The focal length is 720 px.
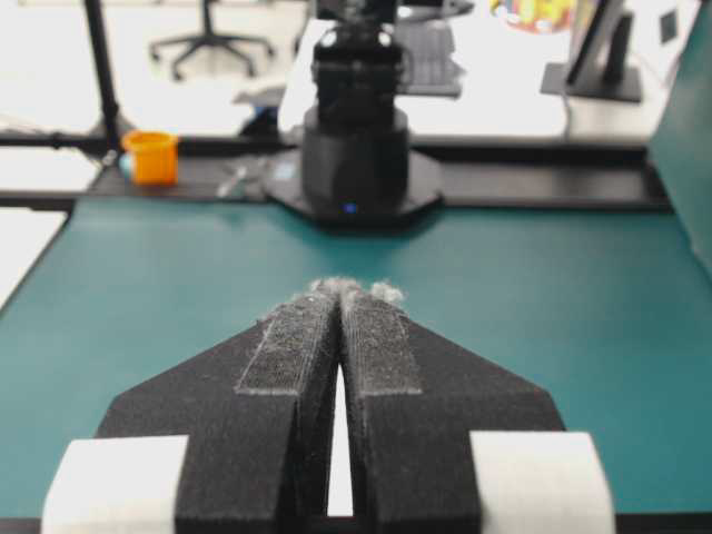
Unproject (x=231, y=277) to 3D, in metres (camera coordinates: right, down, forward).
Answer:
(-0.116, 0.000, 0.701)

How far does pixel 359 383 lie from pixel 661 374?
56.5 cm

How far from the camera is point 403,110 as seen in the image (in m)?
0.809

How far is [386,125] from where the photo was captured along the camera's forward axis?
2.563 ft

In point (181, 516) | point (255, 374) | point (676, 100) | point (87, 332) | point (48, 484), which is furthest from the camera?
point (676, 100)

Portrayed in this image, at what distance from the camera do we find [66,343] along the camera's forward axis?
1.984ft

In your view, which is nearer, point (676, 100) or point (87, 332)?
point (87, 332)

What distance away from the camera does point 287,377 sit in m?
0.097

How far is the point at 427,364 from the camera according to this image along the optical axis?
101mm

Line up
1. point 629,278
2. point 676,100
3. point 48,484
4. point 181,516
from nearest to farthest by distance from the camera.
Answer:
point 181,516 < point 48,484 < point 629,278 < point 676,100

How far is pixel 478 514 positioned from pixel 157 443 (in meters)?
0.035

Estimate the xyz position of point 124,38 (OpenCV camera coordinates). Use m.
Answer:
(-0.953, -1.003, 3.028)

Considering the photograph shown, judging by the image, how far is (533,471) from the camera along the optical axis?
0.077 meters

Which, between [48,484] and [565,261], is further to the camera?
[565,261]

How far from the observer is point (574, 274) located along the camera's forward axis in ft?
2.388

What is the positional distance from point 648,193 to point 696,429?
0.421m

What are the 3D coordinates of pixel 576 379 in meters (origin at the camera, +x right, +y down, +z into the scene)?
(0.183, 0.083, 0.588)

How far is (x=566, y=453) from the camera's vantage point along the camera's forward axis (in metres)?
0.078

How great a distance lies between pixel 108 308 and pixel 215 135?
384 millimetres

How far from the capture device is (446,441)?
3.09 inches

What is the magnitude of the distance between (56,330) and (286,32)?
10.156 ft

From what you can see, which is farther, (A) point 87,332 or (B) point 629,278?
(B) point 629,278

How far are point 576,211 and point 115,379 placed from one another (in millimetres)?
553
